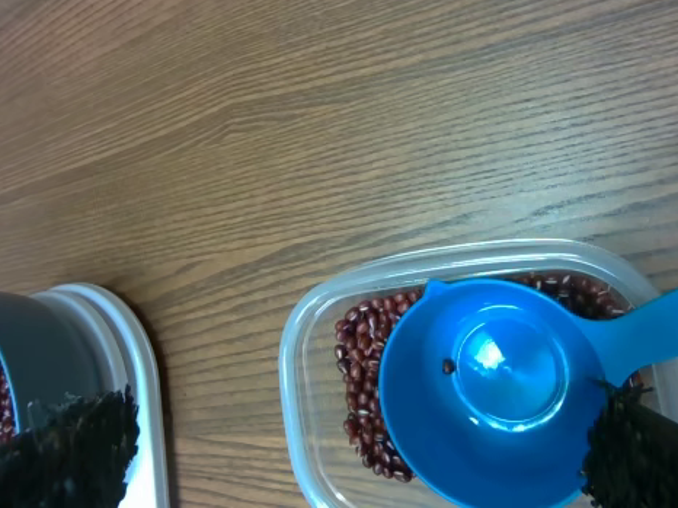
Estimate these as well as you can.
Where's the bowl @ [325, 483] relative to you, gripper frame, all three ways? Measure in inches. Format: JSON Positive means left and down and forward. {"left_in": 0.8, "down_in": 4.4, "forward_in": 2.9}
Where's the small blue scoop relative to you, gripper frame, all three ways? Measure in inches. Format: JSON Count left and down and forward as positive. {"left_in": -1.9, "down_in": 3.1, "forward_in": 3.0}
